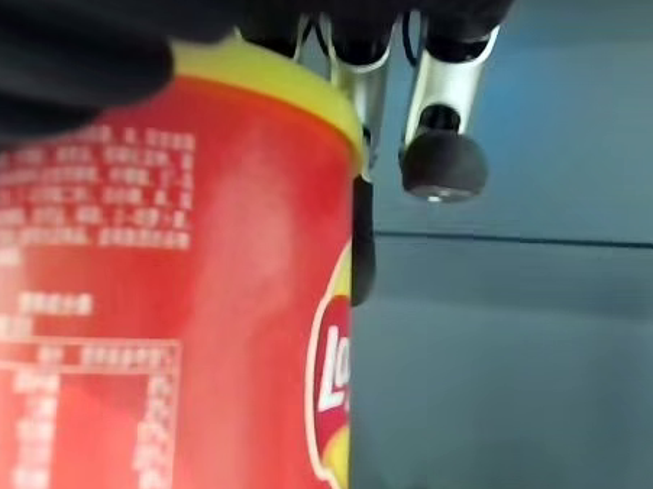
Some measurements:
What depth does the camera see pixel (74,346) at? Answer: Around 5.8 cm.
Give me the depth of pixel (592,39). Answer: Around 23.7 cm.
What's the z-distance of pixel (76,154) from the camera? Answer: Around 6.1 cm.
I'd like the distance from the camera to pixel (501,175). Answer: Around 25.0 cm.
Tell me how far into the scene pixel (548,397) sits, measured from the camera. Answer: Around 22.9 cm.
